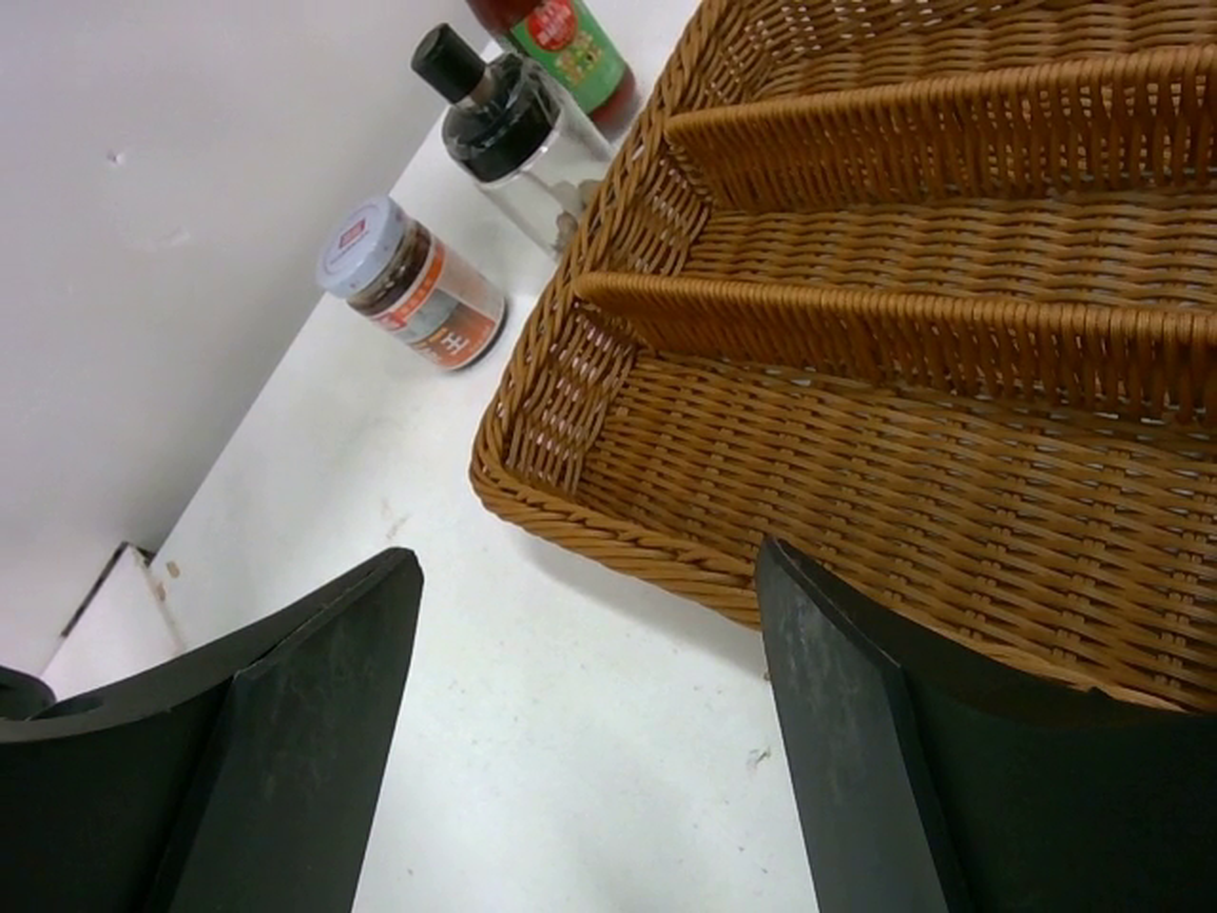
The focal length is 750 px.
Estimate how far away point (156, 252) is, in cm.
60.5
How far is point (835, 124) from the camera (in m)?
0.28
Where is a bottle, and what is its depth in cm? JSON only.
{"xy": [529, 151], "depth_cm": 34.7}
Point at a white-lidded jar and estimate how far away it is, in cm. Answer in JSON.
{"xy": [383, 261], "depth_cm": 39.1}
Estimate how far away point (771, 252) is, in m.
0.34
